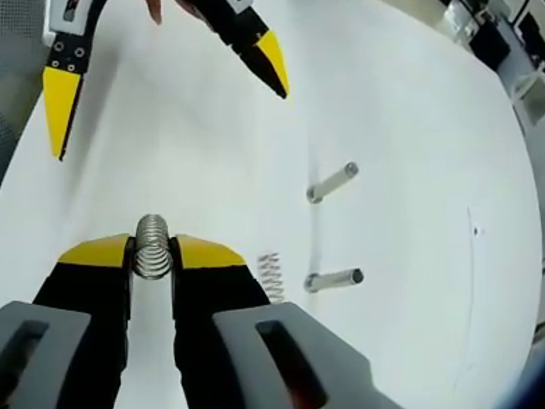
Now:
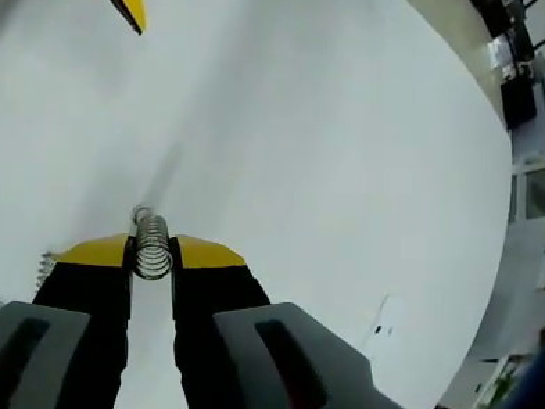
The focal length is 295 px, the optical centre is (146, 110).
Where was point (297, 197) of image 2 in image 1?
[389, 152]
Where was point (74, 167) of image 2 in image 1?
[253, 177]
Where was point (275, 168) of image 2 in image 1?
[369, 137]
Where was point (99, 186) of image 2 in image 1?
[277, 185]
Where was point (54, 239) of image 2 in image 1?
[261, 243]
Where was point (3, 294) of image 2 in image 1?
hidden
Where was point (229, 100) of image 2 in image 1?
[324, 101]
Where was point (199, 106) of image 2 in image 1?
[310, 109]
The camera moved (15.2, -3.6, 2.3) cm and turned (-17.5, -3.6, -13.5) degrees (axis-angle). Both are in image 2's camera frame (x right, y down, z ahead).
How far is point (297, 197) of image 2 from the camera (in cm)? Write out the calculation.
Same point in image 1: (389, 152)
Lens distortion: too large to triangulate
Depth by eye ≈ 22.1 cm
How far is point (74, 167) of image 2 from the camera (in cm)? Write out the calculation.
Same point in image 1: (253, 177)
Lens distortion: too large to triangulate
Depth by eye ≈ 21.3 cm
